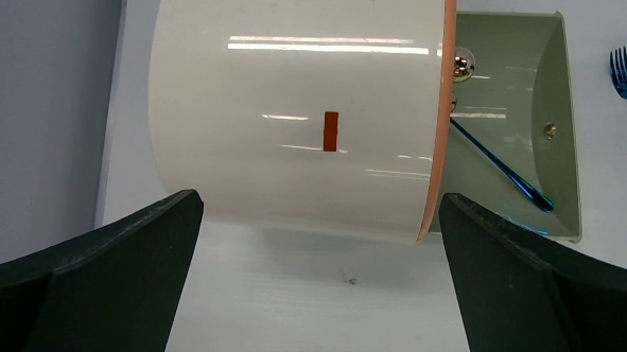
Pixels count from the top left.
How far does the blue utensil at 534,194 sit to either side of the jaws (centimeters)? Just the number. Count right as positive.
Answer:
20.6
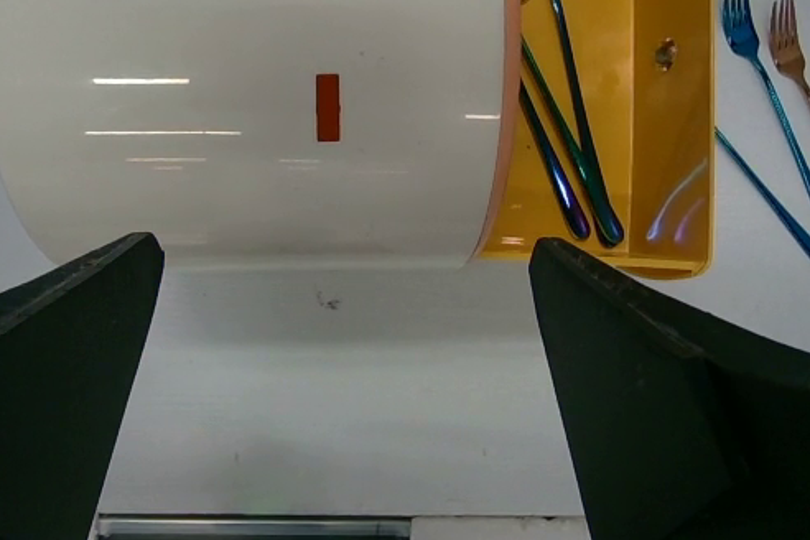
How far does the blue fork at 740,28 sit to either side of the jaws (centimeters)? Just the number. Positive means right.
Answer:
27.9
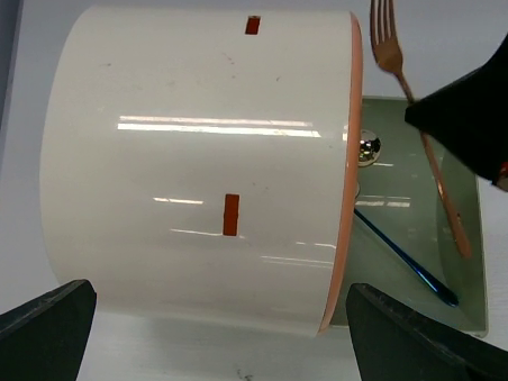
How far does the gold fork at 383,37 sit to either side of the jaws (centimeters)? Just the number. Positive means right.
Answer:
10.4
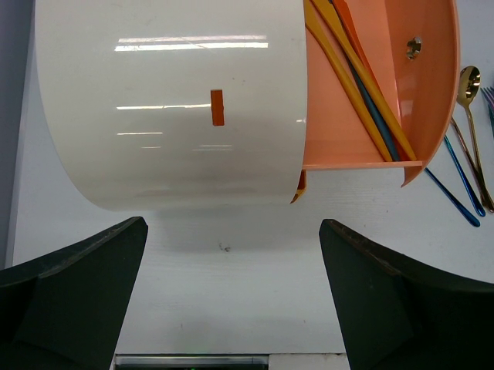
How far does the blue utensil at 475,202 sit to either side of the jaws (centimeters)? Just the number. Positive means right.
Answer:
34.2
